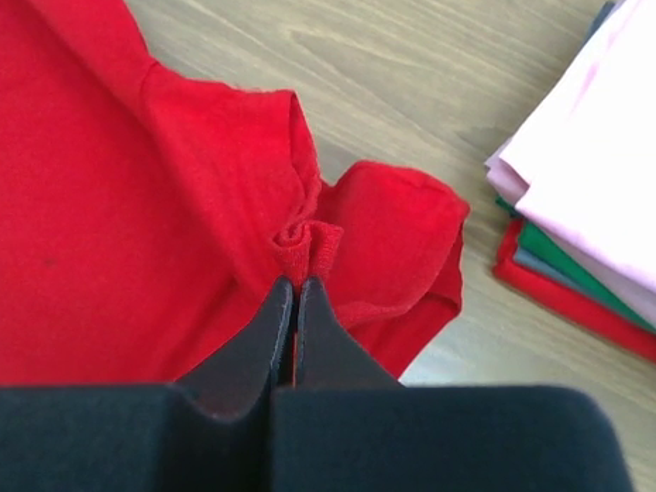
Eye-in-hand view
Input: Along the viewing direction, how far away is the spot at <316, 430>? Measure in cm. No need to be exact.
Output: approximately 3 cm
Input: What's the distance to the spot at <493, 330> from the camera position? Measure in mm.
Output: approximately 348 mm
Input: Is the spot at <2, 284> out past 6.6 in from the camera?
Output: yes
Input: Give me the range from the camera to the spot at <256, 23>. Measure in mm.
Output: approximately 374 mm
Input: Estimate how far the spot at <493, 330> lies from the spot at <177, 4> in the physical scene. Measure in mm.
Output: approximately 301 mm
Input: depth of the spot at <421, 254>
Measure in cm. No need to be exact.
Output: approximately 28 cm
